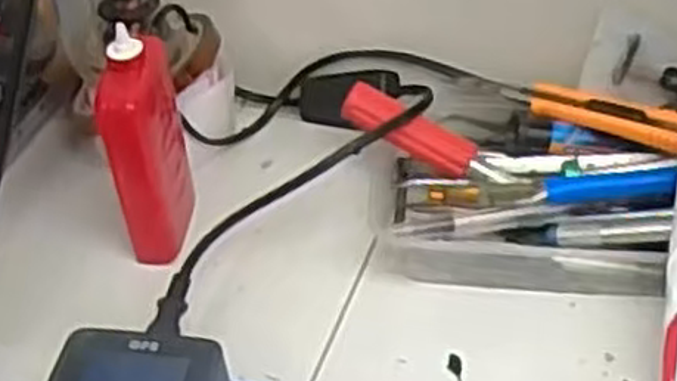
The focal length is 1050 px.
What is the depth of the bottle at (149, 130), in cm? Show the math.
Edge pixels: (117, 24), (168, 264)
Actual size ≈ 11.5 cm
Apparent size = √((168 - 117)² + (264 - 24)²) = 245 px
Depth = focal length · actual size / apparent size = 1050 · 11.5 / 245 = 49.3 cm
